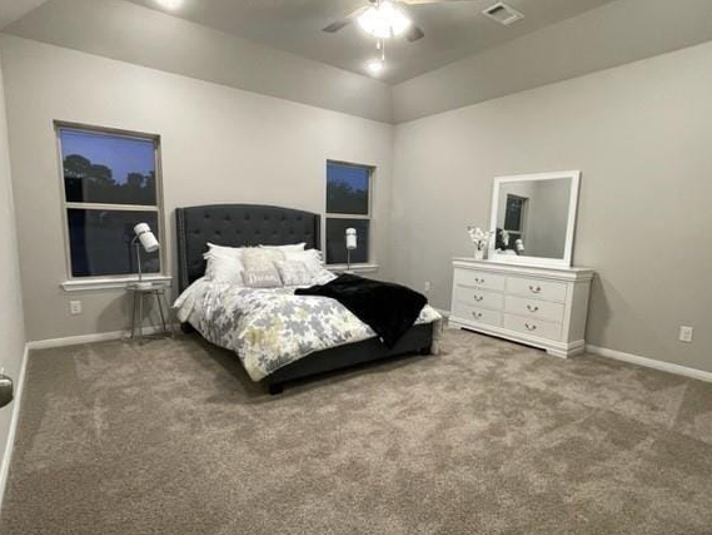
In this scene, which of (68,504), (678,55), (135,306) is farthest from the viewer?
(135,306)

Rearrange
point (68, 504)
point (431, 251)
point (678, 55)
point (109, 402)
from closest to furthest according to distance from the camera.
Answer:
1. point (68, 504)
2. point (109, 402)
3. point (678, 55)
4. point (431, 251)

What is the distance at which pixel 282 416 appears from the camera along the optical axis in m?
2.43

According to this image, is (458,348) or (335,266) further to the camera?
(335,266)

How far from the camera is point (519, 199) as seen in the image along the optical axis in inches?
173

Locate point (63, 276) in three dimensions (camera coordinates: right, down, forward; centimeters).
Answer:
(-270, 9, 373)

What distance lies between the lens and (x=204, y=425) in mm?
2316

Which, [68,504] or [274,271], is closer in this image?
[68,504]

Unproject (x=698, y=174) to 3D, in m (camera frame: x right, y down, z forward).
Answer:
(2.75, -0.74, 3.15)

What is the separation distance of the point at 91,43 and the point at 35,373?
2.82m

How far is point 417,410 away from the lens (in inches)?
99.9

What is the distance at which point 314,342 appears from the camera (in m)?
2.79

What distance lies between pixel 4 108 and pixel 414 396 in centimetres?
393

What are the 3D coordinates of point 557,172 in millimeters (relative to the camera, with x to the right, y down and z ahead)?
(2057, -965, 4040)

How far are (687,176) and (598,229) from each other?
30.6 inches

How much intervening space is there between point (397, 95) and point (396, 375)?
3842 mm

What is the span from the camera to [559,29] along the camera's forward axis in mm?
3476

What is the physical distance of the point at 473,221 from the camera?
4.89 m

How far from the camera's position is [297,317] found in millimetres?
2820

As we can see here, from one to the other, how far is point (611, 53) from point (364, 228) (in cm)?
349

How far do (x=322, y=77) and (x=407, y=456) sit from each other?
4173 millimetres

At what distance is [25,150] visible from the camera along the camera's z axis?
3502 millimetres

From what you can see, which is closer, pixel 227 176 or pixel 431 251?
pixel 227 176
